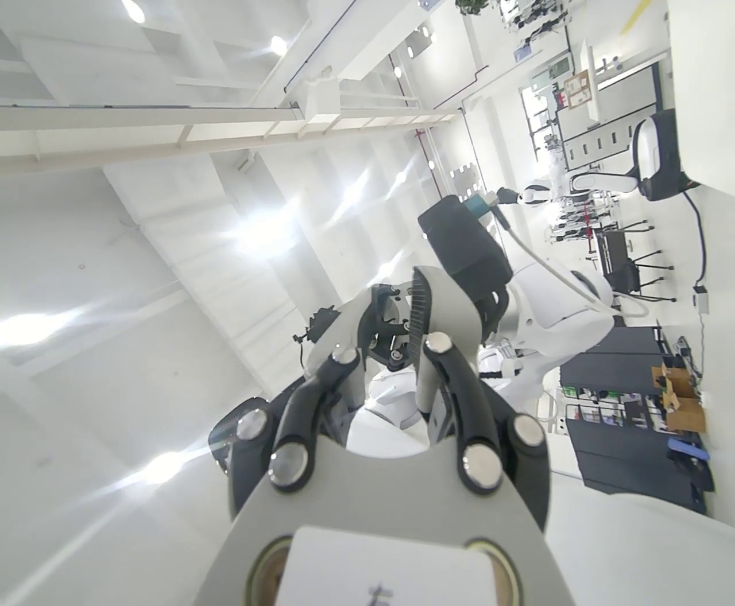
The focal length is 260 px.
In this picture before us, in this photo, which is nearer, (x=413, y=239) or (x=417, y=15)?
(x=417, y=15)

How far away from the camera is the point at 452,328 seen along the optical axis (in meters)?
0.10

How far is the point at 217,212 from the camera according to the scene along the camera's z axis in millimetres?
4730

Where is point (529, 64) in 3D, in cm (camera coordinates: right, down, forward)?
(289.8, -454.3, 532.2)

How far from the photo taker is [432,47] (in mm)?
5800

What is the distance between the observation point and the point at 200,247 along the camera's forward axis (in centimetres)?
457.6

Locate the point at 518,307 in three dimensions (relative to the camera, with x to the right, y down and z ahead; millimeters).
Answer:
(119, 22, 236)

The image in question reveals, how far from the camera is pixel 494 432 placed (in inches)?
2.42

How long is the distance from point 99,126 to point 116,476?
185.48 inches

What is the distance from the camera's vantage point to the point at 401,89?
6.72 metres

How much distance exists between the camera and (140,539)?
11.234ft

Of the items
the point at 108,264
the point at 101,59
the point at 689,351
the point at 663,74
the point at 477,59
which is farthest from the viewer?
the point at 477,59

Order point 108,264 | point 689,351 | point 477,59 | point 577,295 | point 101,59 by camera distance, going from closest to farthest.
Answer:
point 577,295
point 689,351
point 101,59
point 108,264
point 477,59

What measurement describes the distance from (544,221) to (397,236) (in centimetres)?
385.0

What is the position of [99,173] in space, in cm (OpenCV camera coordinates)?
(-455.9, -172.6, 402.2)

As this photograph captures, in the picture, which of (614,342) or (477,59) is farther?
(477,59)

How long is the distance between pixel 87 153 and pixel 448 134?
7.32 m

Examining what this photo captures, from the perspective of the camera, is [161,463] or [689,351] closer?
[689,351]

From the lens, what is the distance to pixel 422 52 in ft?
19.53

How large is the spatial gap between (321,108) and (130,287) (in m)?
4.43

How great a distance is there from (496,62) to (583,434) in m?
7.37

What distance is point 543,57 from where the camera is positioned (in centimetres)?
511.9

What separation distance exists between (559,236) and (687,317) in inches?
166.23
